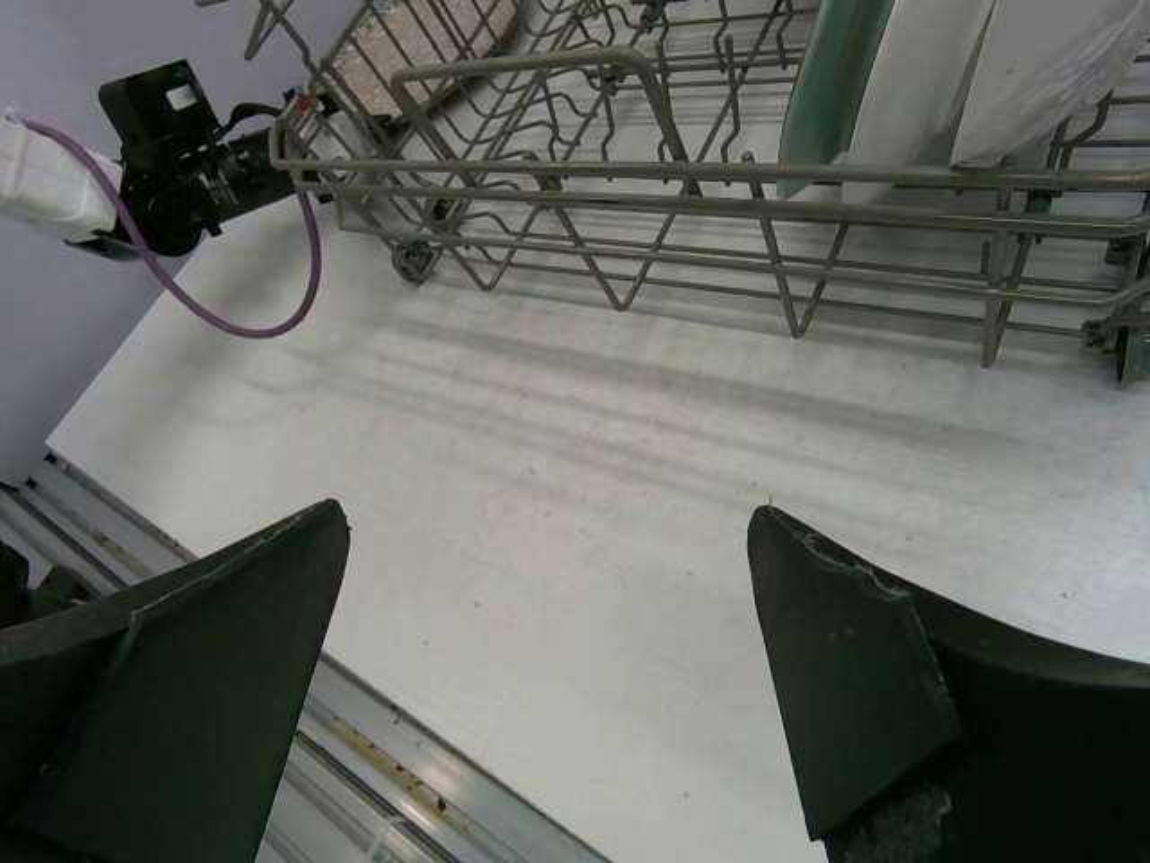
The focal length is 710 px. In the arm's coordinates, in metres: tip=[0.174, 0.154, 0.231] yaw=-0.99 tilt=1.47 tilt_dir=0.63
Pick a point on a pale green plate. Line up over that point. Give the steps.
Pale green plate: at (829, 90)
Going straight down, the gripper lands at: (759, 717)
Gap right in the picture ≈ 0.085 m
Gap up in the picture ≈ 0.191 m
Picture right, in the arm's axes = (cos(yaw), sin(yaw)) = (cos(-0.99), sin(-0.99)) = (0.549, -0.836)
Picture up, in the arm's axes = (-sin(yaw), cos(yaw)) = (0.836, 0.549)
Move = gap right · picture right + gap up · picture up = 0.085 · (0.549, -0.836) + 0.191 · (0.836, 0.549) = (0.206, 0.034) m
New position = tip + move = (0.174, 0.154) + (0.206, 0.034) = (0.380, 0.188) m
Length of the move = √(0.206² + 0.034²) = 0.209 m
Lined up already (within 0.02 m)? 0.209 ≥ 0.02, so no
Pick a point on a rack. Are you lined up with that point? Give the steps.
Rack: at (601, 144)
Going straight down, the gripper lands at: (759, 717)
Gap right in the picture ≈ -0.058 m
Gap up in the picture ≈ 0.400 m
Picture right, in the arm's axes = (cos(yaw), sin(yaw)) = (cos(-0.99), sin(-0.99)) = (0.549, -0.836)
Picture up, in the arm's axes = (-sin(yaw), cos(yaw)) = (0.836, 0.549)
Move = gap right · picture right + gap up · picture up = -0.058 · (0.549, -0.836) + 0.400 · (0.836, 0.549) = (0.303, 0.268) m
New position = tip + move = (0.174, 0.154) + (0.303, 0.268) = (0.477, 0.422) m
Length of the move = √(0.303² + 0.268²) = 0.405 m
Lined up (within 0.02 m)? 0.405 ≥ 0.02, so no
